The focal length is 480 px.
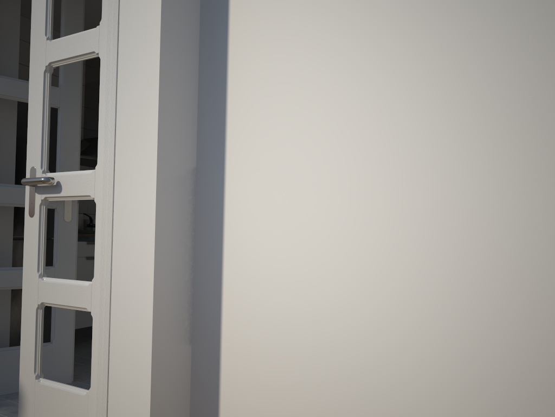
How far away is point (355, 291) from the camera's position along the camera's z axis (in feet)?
4.90

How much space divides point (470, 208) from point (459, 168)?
0.39ft

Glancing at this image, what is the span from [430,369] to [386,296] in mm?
239

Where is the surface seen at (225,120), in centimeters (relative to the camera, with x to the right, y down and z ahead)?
(-19, -39, 176)

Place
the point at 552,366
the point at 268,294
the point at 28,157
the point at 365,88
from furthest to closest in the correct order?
the point at 28,157, the point at 268,294, the point at 365,88, the point at 552,366

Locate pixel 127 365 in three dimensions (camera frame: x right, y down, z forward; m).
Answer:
(-0.52, 0.48, 1.68)

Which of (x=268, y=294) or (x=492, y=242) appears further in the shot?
(x=268, y=294)

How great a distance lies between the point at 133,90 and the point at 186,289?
736 millimetres

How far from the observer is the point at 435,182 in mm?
1386

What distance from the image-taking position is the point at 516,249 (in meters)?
1.28

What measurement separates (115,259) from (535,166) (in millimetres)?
1371

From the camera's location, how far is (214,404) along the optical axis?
5.73ft

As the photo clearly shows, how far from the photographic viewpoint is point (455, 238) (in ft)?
4.44

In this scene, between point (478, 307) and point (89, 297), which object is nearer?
point (478, 307)

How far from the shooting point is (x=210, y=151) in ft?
5.87

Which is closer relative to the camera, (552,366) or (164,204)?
(552,366)

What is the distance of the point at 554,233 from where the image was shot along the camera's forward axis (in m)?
1.24

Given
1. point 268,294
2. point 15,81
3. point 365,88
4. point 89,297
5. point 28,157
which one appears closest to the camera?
point 365,88

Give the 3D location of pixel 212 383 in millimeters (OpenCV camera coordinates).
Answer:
(-236, 570, 1754)

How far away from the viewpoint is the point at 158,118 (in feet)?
5.39

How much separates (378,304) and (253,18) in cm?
108

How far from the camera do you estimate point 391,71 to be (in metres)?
1.46

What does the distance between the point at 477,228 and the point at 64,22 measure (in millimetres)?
2531
